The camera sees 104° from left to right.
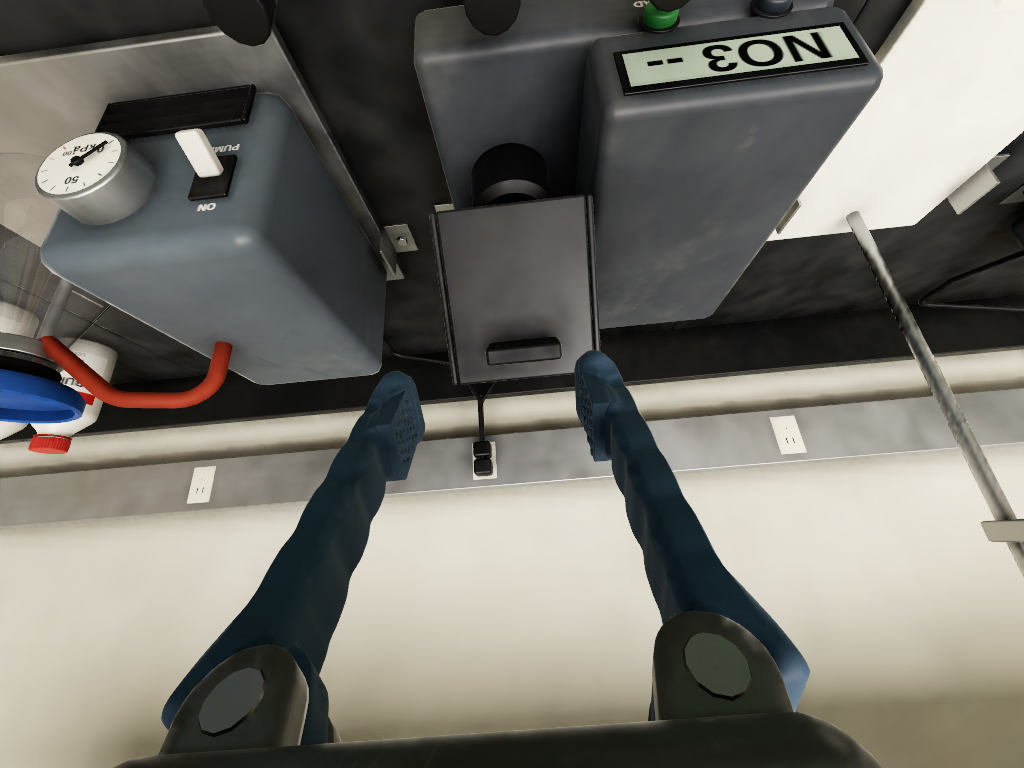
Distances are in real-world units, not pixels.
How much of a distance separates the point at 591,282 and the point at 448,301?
8.6 centimetres

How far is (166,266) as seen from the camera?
0.241 m

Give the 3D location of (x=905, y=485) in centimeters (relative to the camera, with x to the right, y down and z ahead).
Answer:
(57.4, 14.8, 57.9)

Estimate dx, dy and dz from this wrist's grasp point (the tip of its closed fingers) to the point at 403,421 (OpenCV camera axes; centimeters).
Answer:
(-3.5, 0.9, -2.4)

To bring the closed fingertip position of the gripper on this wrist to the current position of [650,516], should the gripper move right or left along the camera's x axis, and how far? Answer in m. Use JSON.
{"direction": "right", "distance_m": 0.039}

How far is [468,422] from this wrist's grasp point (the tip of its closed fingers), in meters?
0.498

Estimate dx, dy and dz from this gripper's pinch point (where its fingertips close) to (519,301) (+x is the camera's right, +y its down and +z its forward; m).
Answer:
(0.011, -0.055, 0.061)

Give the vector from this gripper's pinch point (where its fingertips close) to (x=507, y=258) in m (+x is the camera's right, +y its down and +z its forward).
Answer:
(0.004, -0.079, 0.055)

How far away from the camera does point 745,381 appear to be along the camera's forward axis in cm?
65.5

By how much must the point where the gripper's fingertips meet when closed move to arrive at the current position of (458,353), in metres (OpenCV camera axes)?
(-0.027, -0.024, 0.069)

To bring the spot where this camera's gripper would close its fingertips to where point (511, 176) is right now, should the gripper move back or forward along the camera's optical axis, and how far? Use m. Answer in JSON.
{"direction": "forward", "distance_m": 0.090}

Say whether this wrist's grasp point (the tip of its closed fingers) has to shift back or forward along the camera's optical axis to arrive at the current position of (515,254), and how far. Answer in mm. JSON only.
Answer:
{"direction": "forward", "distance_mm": 55}

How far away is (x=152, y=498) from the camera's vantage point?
2.055 feet

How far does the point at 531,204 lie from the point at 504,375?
10.0 cm

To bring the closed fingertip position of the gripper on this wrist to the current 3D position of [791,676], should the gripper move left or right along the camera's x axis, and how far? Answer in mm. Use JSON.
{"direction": "right", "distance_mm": 50}

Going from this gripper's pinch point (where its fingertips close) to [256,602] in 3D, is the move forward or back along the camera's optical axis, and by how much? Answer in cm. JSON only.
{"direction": "back", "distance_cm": 9.4}

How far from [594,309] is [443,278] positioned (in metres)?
0.092

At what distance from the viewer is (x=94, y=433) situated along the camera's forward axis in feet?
2.295

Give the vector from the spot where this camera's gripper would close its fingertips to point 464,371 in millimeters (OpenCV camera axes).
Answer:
(-23, -13, 71)

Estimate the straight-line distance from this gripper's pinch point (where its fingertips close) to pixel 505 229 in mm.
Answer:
107
